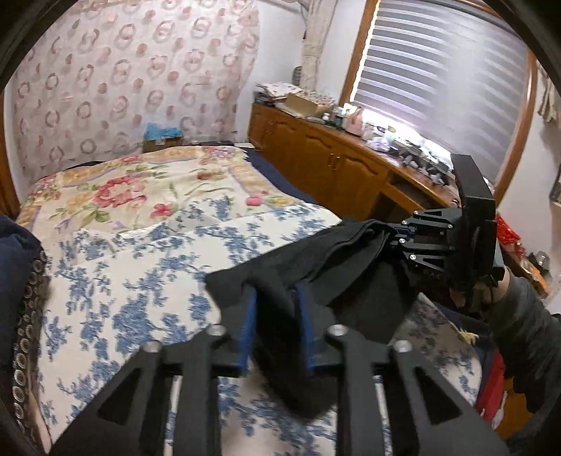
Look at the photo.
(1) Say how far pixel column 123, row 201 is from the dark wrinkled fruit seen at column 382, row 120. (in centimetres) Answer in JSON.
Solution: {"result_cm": null}
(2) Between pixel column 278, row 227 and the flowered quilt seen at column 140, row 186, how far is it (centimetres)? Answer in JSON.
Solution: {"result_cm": 80.4}
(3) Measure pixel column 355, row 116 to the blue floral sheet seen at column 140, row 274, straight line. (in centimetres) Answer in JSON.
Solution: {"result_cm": 169.6}
